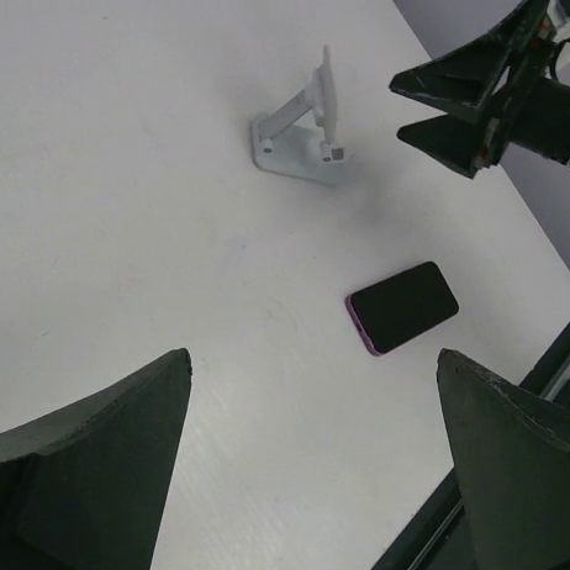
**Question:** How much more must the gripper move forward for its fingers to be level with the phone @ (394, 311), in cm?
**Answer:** 24.1

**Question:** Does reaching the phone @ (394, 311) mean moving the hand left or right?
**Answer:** right

